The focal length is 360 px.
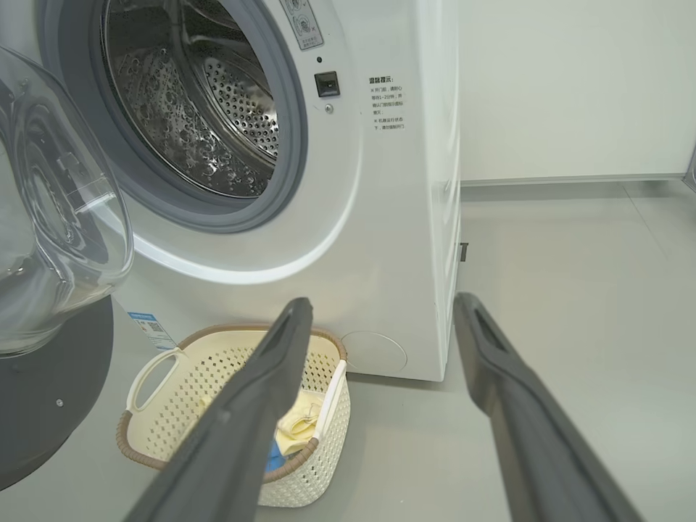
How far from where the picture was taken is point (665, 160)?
2.666ft

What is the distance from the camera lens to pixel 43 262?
31.7 cm

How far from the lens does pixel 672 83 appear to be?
71.8 cm

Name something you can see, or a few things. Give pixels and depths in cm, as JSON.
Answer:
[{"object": "basket", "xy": [159, 435], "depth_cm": 53.1}]

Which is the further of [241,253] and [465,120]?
[465,120]

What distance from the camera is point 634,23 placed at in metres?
0.68

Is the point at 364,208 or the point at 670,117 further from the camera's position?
the point at 670,117

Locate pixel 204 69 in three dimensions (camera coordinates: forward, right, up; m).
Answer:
(0.664, -0.256, 0.343)

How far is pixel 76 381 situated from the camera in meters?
0.37

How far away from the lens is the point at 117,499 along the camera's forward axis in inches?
21.87

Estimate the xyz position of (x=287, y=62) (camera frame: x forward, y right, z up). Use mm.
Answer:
(345, -57, 188)

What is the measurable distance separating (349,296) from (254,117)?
1.383 ft

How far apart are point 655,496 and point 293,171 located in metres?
0.59

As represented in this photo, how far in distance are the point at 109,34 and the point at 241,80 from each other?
0.776 ft

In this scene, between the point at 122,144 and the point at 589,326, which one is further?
the point at 589,326

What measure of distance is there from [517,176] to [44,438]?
101.9 cm

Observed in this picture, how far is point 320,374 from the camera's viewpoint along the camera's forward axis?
58.8cm

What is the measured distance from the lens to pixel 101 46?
1.547 feet
